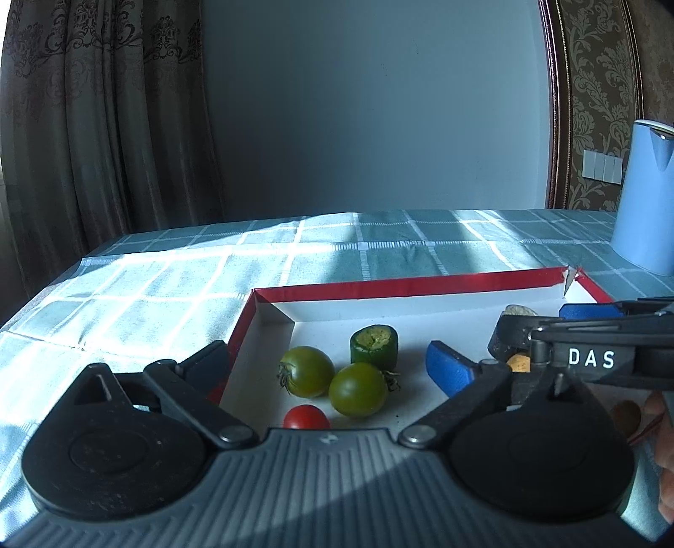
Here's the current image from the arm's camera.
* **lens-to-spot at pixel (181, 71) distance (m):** 0.93
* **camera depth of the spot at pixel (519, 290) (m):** 0.26
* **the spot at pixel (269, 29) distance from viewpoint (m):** 0.88
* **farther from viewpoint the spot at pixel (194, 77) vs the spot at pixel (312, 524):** spot at pixel (194, 77)
